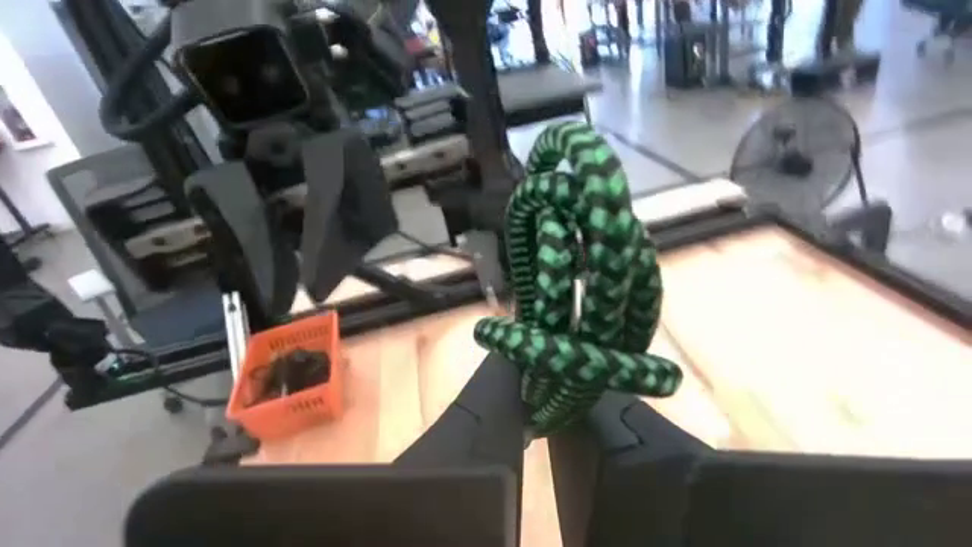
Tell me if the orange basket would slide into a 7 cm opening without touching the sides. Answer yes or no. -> No
